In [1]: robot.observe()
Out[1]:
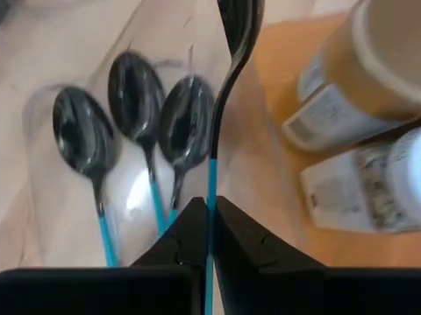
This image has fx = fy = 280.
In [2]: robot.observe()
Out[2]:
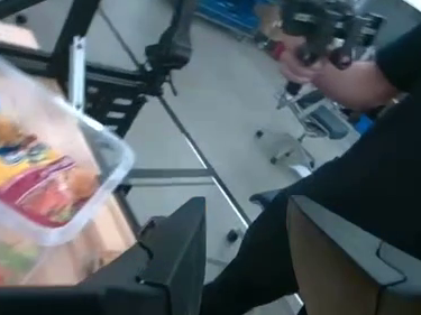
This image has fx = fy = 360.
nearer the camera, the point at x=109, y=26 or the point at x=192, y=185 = point at x=192, y=185
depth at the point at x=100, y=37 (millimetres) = 3179
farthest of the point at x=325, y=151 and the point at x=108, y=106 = point at x=325, y=151
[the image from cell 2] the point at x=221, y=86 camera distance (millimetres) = 3704
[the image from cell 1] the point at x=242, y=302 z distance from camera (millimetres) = 68
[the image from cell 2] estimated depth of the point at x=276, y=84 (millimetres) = 4490
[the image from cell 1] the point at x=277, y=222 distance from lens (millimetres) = 214
